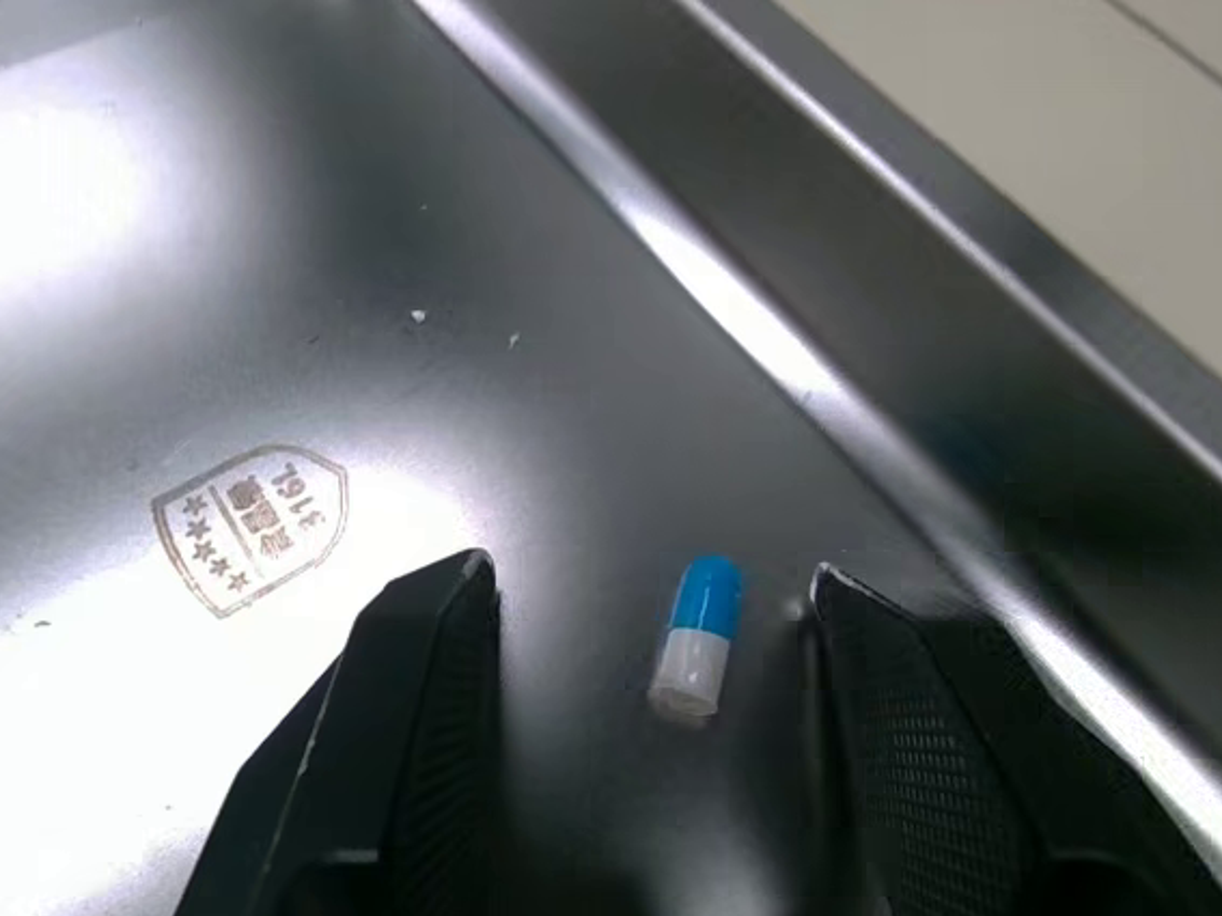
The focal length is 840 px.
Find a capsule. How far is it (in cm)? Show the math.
Pixel: (688, 677)
Edges: (679, 714), (718, 557)
Size in the image = sqrt((718 - 679)^2 + (714 - 557)^2) = 162 px
Actual size: about 2.0 cm
Depth = focal length * actual size / size in the image = 840 * 2.0 / 162 = 10.4 cm
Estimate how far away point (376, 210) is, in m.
0.130
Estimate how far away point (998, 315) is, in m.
0.100
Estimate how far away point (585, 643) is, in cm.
10.4
